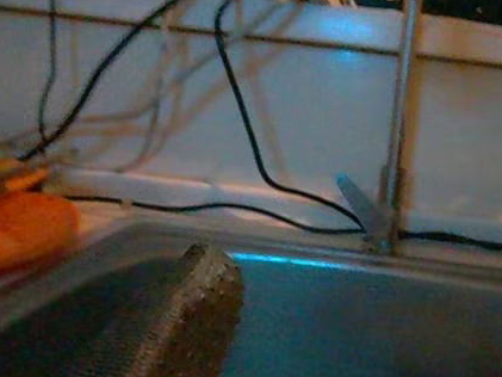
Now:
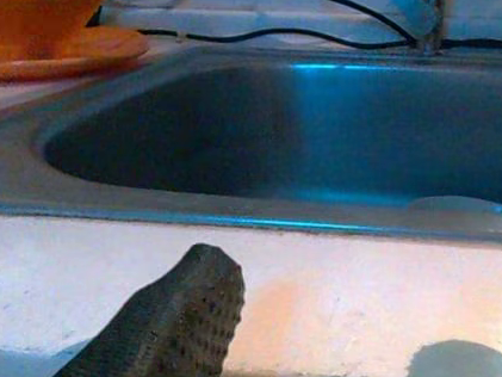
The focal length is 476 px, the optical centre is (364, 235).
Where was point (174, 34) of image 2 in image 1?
[119, 201]
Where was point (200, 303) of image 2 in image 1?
on the gripper
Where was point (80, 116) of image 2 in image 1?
out of view
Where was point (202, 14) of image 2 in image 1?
[152, 182]
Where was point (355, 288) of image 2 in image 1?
out of view
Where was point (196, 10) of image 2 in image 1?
[148, 176]
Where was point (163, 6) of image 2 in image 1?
[115, 170]
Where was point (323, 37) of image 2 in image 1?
[276, 217]
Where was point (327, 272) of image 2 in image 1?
out of view
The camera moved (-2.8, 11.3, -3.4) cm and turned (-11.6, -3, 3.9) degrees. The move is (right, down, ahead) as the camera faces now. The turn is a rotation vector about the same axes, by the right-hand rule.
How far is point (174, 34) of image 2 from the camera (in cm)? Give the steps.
Same point in image 1: (119, 201)
Lens distortion: small
Corrected for the turn = (119, 201) rotated by (11.6, 3, -3.9) degrees = (138, 120)
Disparity in y = 120 - 34 = 86 px
Pixels from centre = 120 - 235 = -115 px
Depth = (focal length * move down - pixels from centre * move ahead) / disparity = (476 * 11.3 - (-115) * (-3.4)) / 86 = (5378.8 - 391) / 86 = 4987.8 / 86 = 58.0 cm
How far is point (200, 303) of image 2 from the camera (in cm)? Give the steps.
Same point in image 1: it moves with the camera, so can't triangulate
Depth: about 8.1 cm
